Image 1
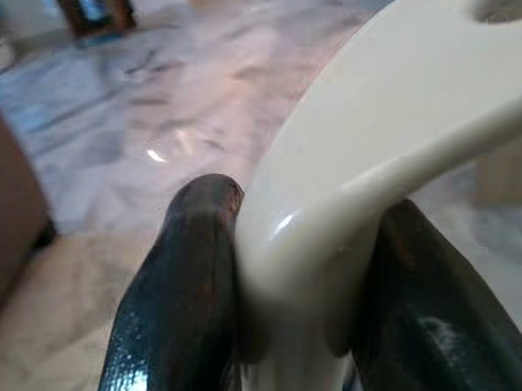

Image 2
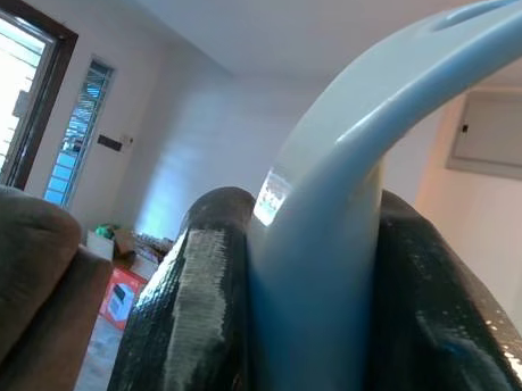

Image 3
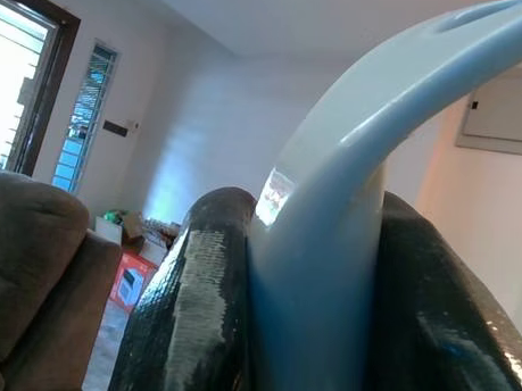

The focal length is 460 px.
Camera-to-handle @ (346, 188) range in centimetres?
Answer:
6.2cm
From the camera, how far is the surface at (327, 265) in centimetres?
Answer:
6.5cm
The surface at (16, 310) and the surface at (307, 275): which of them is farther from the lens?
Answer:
the surface at (16, 310)
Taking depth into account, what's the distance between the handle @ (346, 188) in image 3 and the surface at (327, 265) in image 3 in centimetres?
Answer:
1.1cm
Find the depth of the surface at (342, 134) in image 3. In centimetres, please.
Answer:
6.4cm
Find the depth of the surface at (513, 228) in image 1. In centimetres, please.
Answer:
101.0cm
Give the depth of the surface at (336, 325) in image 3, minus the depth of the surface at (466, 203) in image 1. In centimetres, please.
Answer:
-101.9cm
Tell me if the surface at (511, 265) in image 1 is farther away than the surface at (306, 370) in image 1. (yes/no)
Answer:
yes
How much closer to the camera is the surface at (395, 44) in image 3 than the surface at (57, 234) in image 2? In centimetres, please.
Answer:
89.4cm
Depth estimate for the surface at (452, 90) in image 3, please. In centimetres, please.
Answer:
6.5cm
